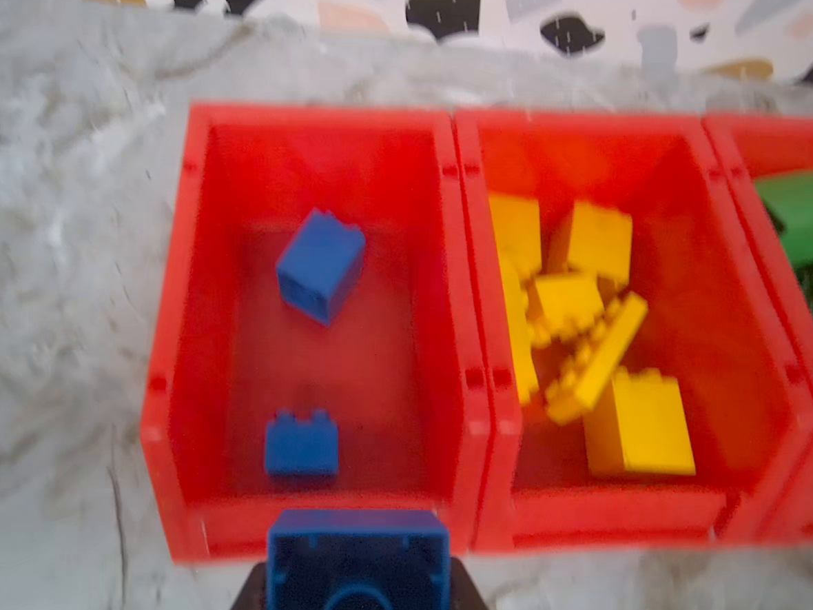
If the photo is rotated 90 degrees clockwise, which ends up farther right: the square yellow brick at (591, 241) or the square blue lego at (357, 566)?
The square yellow brick

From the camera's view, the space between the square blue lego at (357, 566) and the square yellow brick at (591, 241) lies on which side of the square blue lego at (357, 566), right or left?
Right

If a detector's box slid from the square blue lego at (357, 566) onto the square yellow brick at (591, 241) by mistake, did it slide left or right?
Right

